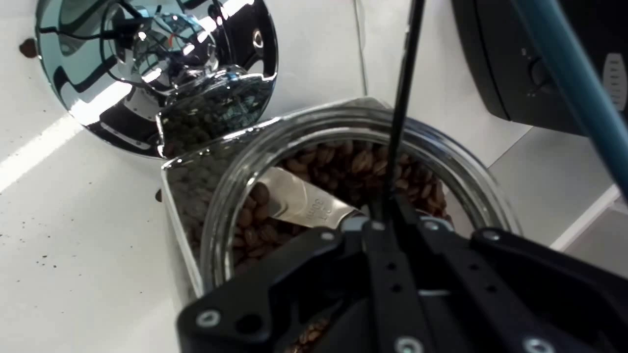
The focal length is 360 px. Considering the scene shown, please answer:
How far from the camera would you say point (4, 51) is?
18.6 centimetres

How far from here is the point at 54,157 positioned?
212 mm

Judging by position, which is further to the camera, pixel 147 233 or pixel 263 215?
pixel 147 233

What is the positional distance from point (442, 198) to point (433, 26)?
16.5 cm

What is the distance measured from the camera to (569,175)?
32.7 cm

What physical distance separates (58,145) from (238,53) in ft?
0.39

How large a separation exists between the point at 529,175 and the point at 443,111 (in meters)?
0.11

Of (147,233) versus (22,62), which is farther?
(147,233)

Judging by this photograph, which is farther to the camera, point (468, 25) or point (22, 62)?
point (468, 25)

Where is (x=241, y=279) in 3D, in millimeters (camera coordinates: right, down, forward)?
(-21, 28, 100)

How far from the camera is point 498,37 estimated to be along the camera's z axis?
0.27 m

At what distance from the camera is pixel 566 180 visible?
327mm

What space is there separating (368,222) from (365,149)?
56 mm

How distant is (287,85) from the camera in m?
0.26

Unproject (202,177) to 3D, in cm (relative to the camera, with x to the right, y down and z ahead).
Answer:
(-5.4, 0.0, 17.1)

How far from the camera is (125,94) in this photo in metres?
0.20

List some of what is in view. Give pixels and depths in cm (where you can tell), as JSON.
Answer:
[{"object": "glass container", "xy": [235, 191]}, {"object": "black spoon", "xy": [402, 93]}, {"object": "mirrored lid", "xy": [171, 54], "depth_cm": 20.5}, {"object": "steel scoop", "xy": [314, 201], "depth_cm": 17.3}, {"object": "grinder", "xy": [510, 59], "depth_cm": 27.4}, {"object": "coffee beans", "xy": [360, 162], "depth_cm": 18.0}]

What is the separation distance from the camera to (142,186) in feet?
0.78
